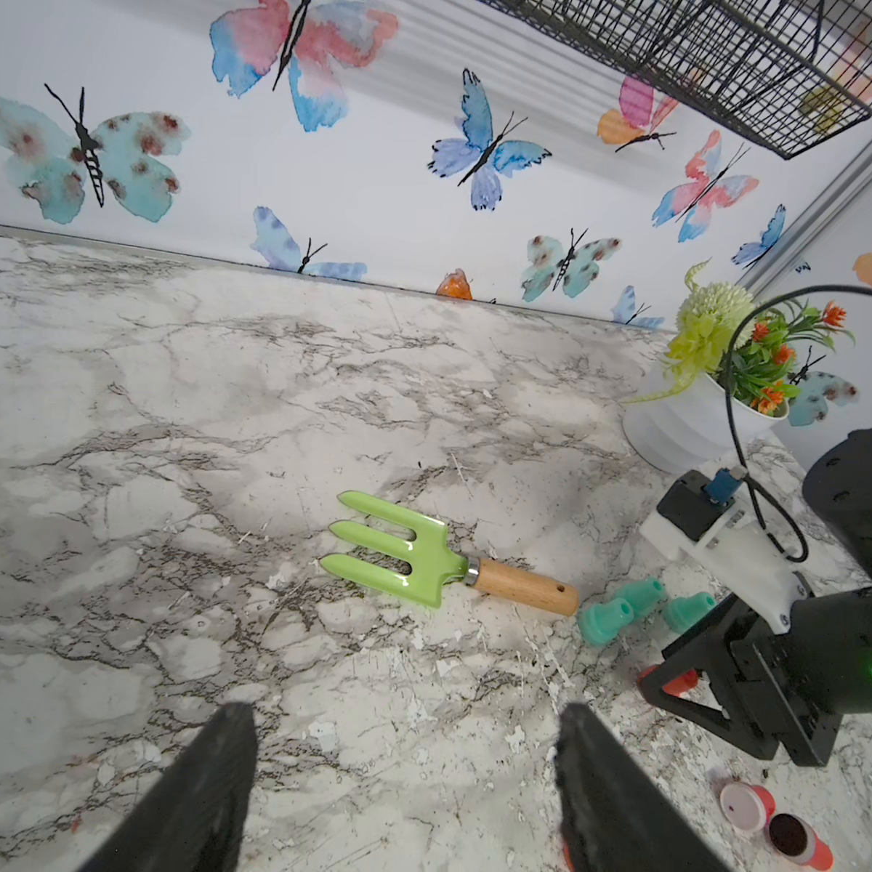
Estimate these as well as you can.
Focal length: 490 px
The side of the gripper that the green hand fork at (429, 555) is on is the right.
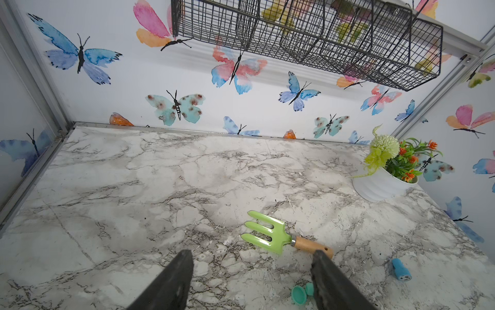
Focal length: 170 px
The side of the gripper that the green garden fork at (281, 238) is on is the right.
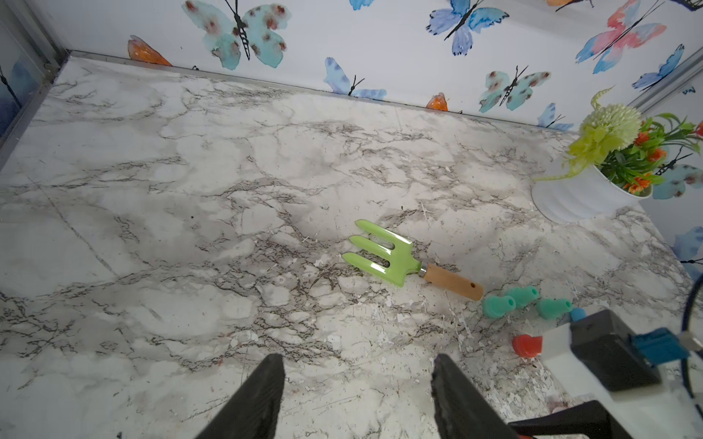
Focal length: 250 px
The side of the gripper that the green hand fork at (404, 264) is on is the right.
